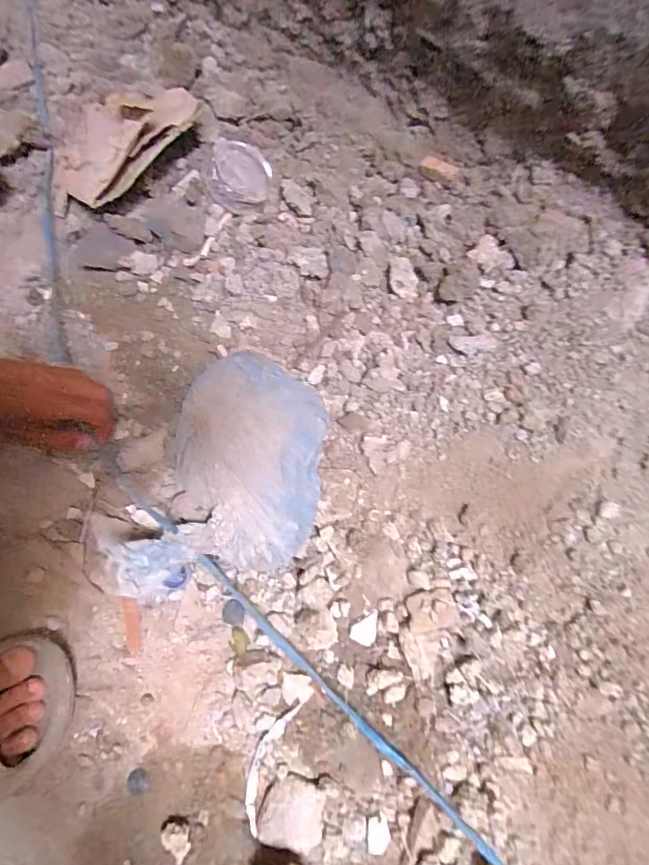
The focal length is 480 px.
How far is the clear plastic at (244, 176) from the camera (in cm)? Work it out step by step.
Opposite edges: (239, 141), (239, 214)
True size ≈ 9.5 cm
Size in pixels = 214 - 141 = 73 px
Depth = focal length × true size / size in pixels = 480 × 9.5 / 73 = 62.5 cm
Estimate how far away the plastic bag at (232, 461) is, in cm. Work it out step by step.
Opposite edges: (263, 356), (147, 599)
True size ≈ 26.9 cm
Size in pixels = √((263 - 147)² + (599 - 356)²) = 269 px
Depth = focal length × true size / size in pixels = 480 × 26.9 / 269 = 48.0 cm
